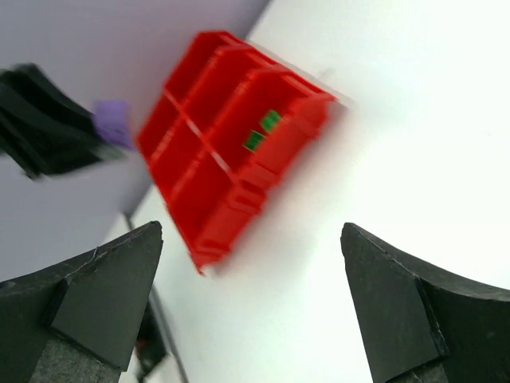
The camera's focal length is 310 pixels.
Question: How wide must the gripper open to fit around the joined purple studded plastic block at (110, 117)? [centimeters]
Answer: 3.6

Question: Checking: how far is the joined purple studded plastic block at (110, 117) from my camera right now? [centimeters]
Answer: 34.2

